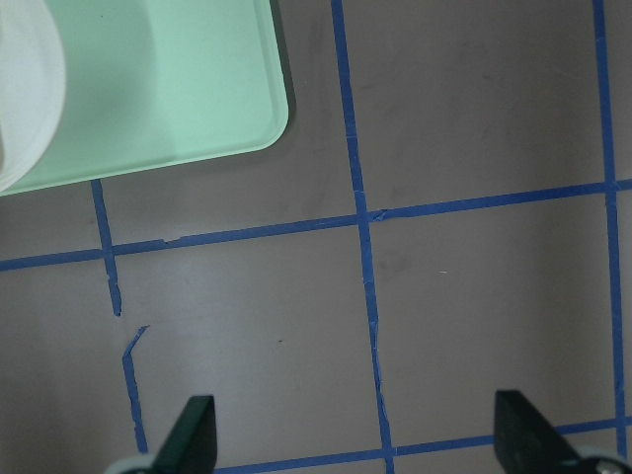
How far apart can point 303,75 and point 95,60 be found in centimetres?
18.7

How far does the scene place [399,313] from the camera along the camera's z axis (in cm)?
44.7

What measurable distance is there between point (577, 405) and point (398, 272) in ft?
0.759

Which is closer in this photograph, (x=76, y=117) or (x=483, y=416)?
(x=76, y=117)

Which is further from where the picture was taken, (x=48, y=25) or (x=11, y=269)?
(x=11, y=269)

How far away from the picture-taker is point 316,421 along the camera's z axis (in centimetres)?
46.2

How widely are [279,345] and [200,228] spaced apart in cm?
13.7

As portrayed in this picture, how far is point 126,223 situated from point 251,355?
6.86 inches

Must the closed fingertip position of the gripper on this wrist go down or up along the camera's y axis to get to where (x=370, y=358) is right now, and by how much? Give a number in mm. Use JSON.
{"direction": "down", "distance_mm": 61}

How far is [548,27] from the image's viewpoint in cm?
41.2

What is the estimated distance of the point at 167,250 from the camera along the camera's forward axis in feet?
1.431

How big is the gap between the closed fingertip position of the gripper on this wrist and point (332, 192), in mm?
289

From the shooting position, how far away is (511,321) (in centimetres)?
45.0

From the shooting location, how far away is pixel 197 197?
16.92 inches

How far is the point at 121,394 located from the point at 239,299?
15.3 cm

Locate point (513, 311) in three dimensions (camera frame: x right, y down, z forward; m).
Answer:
(0.192, 0.071, 0.449)

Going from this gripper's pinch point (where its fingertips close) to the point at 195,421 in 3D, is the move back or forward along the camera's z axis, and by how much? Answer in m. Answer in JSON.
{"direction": "back", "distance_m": 0.033}

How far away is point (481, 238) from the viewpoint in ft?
1.438

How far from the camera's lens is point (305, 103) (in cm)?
41.9

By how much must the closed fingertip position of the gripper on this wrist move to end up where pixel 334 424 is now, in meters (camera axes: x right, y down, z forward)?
(0.005, 0.129, 0.302)

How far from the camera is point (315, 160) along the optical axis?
426 mm

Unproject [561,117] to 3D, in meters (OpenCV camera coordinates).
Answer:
(0.226, -0.113, 0.424)

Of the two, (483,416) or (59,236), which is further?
(483,416)

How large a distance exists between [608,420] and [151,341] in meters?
0.468

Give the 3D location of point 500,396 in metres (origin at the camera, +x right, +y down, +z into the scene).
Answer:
(0.056, 0.049, 0.141)
